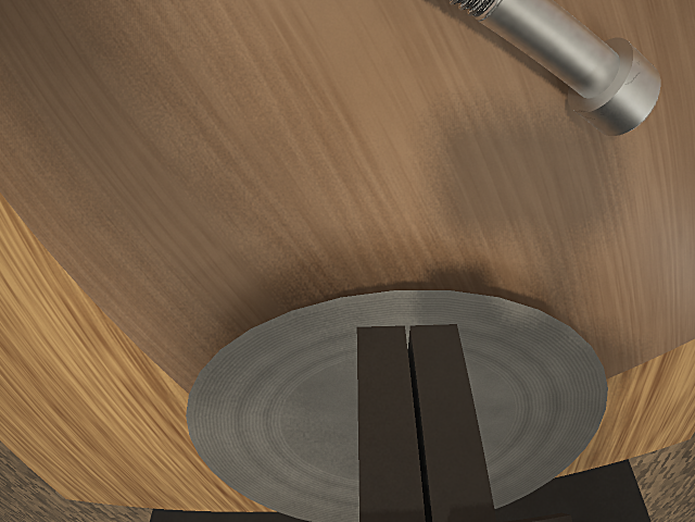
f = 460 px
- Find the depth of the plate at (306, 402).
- 24.3 cm
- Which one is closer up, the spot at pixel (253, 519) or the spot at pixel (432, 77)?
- The spot at pixel (432, 77)
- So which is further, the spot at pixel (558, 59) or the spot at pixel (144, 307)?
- The spot at pixel (144, 307)
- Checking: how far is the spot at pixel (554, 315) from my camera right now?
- 20.9 cm
